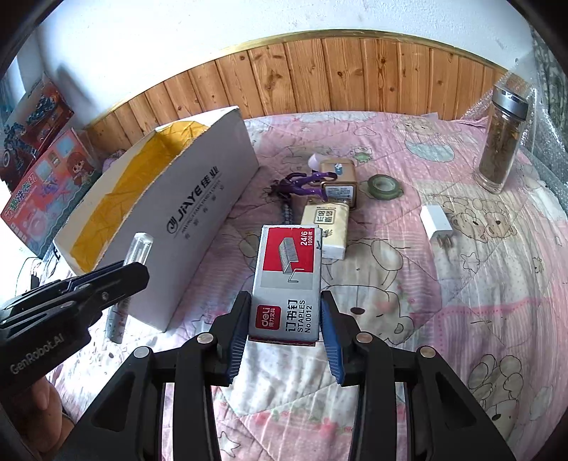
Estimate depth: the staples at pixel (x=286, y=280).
11.7 centimeters
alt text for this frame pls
Black gripper fingers around a small printed box above a bed with a pink patterned quilt and assorted objects.
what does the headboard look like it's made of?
Wood planks
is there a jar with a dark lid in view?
Yes, there's a clear jar with a dark lid on the right.
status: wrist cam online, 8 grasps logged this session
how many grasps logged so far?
8 grasps
